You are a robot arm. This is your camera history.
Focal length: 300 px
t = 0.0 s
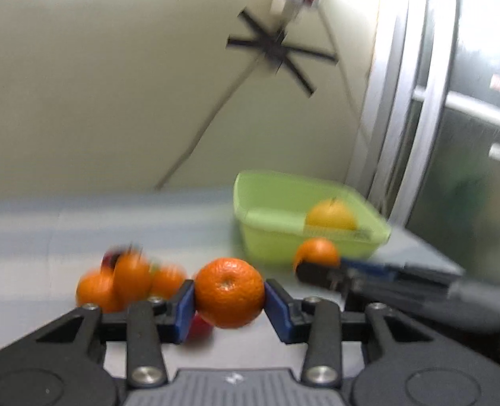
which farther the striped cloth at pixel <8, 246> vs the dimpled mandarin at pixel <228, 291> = striped cloth
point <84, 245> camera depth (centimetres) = 28.3
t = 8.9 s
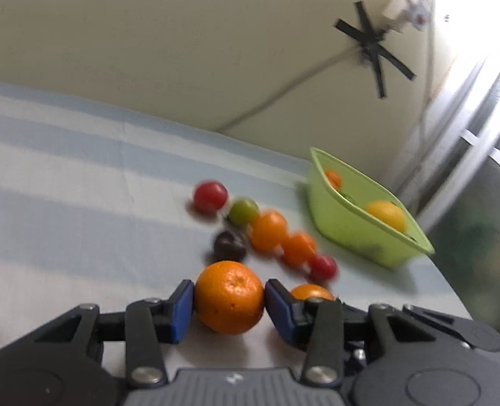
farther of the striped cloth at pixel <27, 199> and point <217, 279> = striped cloth at pixel <27, 199>
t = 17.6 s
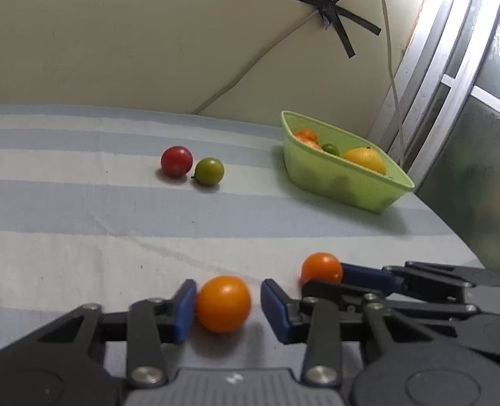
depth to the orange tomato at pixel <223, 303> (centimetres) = 13.7
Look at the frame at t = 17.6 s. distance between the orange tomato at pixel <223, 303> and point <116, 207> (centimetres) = 12.2
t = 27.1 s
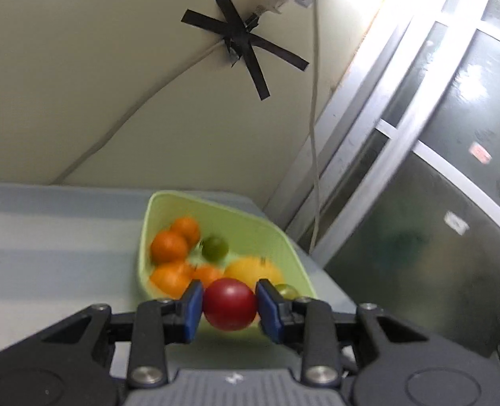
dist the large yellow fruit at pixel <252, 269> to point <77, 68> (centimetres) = 29.4
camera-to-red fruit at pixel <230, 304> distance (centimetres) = 13.2
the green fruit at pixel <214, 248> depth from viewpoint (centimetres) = 33.3
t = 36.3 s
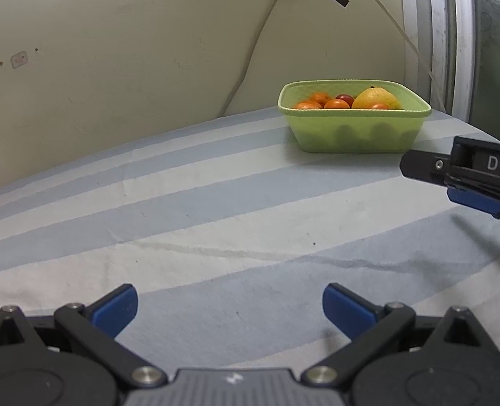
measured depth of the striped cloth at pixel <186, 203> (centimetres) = 27.0
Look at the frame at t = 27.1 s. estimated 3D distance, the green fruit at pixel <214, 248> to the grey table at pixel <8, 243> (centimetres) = 22.7
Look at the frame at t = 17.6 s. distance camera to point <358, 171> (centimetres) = 30.3
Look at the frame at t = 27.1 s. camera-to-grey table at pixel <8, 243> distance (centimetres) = 21.1
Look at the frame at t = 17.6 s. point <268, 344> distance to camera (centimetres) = 15.6
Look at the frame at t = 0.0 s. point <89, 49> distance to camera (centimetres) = 33.7
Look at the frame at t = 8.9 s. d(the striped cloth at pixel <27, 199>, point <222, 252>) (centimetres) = 14.3
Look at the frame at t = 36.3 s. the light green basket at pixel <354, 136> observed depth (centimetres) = 29.3
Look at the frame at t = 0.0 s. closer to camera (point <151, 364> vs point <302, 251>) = point <151, 364>
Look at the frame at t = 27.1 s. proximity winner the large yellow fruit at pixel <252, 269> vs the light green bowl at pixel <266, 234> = large yellow fruit
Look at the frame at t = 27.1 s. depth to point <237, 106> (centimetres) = 44.3
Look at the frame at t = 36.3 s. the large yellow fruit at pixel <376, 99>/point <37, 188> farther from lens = point <37, 188>
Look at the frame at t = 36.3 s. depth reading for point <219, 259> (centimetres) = 20.5
